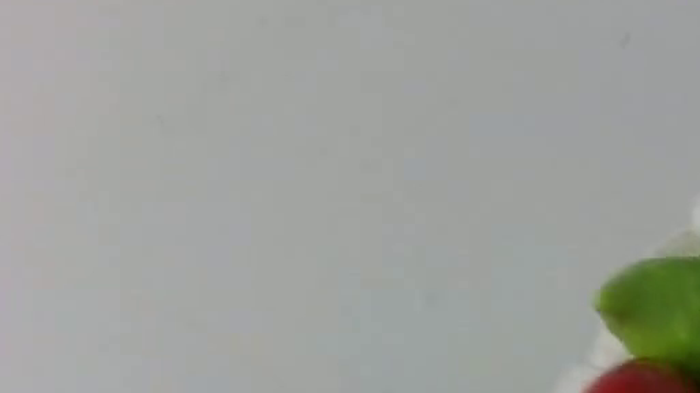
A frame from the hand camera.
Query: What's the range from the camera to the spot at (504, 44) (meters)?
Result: 0.535 meters.
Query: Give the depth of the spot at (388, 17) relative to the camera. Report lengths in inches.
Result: 21.1 inches.
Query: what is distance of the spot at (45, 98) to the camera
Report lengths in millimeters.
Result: 563 millimeters.
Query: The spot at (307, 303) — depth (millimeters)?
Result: 599 millimeters.
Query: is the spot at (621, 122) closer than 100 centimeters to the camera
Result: Yep.
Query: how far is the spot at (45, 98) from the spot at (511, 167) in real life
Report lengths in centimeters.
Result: 20.1 centimeters.
